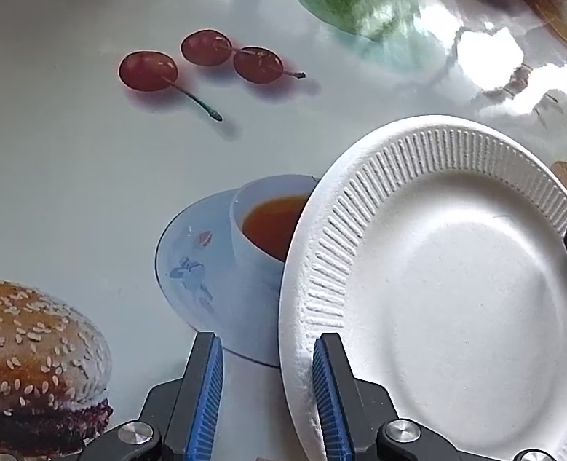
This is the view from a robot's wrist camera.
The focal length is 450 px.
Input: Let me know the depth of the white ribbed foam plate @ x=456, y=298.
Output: 16.5 centimetres.
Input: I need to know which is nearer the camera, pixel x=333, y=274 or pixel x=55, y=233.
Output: Pixel x=55, y=233.
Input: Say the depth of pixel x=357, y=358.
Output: 14.0 centimetres.
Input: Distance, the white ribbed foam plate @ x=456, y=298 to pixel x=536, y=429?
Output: 7.2 centimetres.
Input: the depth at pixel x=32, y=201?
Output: 12.1 centimetres.
